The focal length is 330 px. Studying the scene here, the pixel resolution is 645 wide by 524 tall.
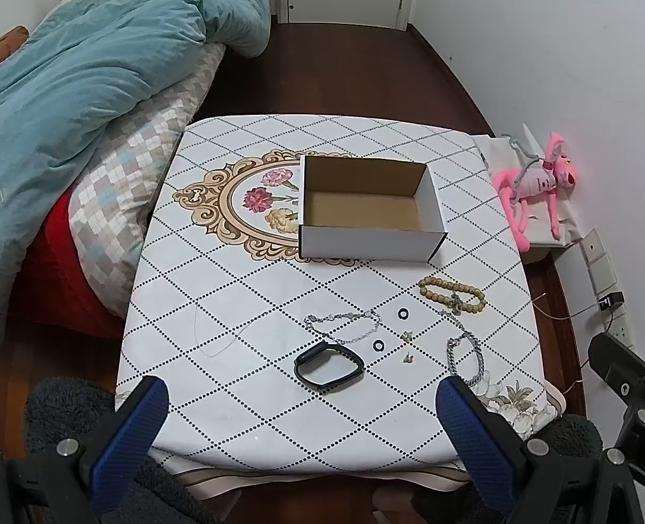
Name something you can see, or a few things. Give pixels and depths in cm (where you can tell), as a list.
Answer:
- desk [245, 400]: 32.5 cm
- black band [329, 364]
- open cardboard box [369, 209]: 46.1 cm

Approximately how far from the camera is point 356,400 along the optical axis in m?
0.334

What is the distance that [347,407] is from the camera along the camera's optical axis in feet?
1.082

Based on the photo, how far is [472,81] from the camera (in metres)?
1.278

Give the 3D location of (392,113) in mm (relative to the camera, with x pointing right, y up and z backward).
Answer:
(318, 664, -1323)

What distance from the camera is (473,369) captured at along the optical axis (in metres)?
0.358

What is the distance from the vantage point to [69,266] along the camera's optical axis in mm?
405

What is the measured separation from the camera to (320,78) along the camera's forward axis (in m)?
1.436

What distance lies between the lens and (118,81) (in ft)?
1.354

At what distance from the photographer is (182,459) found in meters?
0.295

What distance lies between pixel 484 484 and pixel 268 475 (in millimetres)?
316

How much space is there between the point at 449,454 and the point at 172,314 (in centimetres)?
37.6

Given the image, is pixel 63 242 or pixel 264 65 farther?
pixel 264 65

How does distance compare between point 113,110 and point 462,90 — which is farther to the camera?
point 462,90

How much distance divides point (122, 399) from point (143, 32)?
2.185 feet

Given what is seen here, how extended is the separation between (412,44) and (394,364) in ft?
7.332

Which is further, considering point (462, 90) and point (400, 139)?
point (462, 90)

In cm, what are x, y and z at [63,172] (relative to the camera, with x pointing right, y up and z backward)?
(-38.9, 14.6, -36.5)
